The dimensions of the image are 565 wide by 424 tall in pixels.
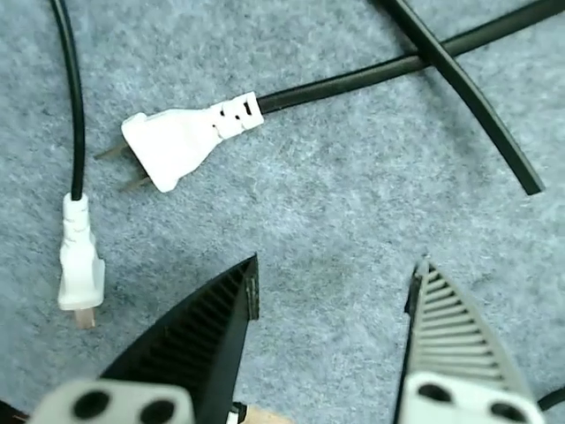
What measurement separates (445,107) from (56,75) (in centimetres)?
11.5

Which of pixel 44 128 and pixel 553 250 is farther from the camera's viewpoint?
pixel 553 250

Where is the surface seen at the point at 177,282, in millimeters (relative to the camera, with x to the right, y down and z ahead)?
(-42, 28, 159)

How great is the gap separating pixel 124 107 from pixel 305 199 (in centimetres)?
6.4

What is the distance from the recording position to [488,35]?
106 mm

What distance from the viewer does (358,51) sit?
0.11 m

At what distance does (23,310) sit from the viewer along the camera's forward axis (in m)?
0.17

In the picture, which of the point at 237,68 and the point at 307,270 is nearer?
the point at 237,68

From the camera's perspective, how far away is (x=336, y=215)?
0.456 ft

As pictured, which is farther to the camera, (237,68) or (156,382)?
(237,68)

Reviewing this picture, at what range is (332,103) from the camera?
11.9 cm

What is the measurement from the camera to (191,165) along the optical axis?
4.69 inches

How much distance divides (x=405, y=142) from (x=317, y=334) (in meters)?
0.09

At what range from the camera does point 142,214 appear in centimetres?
14.2

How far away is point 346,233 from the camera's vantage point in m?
0.14

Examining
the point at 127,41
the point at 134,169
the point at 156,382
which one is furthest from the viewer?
the point at 134,169

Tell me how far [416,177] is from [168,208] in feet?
0.28

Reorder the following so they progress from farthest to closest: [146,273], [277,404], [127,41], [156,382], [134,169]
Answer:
[277,404]
[146,273]
[134,169]
[127,41]
[156,382]

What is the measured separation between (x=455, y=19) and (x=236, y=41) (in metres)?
0.06

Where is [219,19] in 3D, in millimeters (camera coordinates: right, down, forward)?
(-17, -52, 108)

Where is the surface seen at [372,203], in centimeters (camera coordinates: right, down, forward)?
(3.1, -0.3, 13.6)

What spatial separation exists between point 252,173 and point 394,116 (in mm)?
48

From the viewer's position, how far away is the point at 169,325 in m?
0.10
